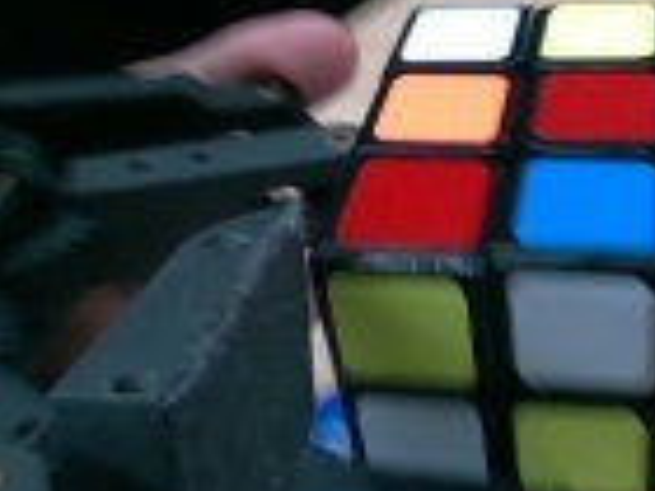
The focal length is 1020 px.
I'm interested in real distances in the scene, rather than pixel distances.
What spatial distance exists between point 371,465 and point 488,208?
0.116ft

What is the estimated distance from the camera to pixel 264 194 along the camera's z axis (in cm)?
17.4

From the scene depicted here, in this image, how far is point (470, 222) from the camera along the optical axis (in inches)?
4.46

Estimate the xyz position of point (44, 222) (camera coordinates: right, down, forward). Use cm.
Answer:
(-4.2, -0.4, 16.9)

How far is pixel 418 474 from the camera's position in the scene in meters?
0.124

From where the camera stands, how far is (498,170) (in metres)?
0.119

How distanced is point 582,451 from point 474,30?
0.062m

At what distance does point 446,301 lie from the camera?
0.368 ft

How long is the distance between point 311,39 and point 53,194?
0.054m

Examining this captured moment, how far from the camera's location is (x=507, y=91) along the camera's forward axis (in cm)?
13.1

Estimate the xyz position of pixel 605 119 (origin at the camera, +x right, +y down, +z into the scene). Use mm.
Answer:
(35, -16, 122)

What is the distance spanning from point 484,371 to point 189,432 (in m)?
0.051

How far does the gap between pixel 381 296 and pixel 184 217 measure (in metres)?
0.070

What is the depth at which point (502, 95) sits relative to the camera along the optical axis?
13.1 cm

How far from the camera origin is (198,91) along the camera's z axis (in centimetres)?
18.8

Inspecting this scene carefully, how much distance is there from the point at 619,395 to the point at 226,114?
0.098 m

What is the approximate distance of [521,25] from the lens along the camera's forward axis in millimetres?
142

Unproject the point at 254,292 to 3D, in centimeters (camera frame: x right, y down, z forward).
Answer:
(-0.5, 0.4, 8.5)
